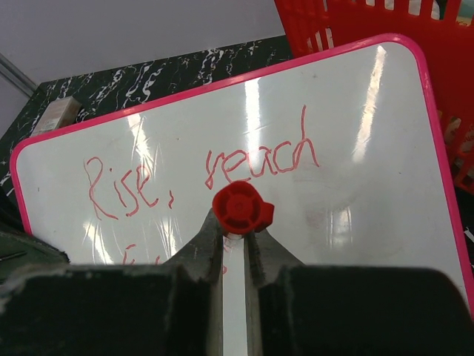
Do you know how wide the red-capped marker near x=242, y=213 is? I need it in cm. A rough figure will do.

Something like 2 centimetres.

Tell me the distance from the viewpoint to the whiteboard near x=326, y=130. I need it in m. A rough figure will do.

Somewhere near 0.21 metres.

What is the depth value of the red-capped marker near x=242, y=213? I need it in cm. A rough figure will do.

About 9 centimetres.

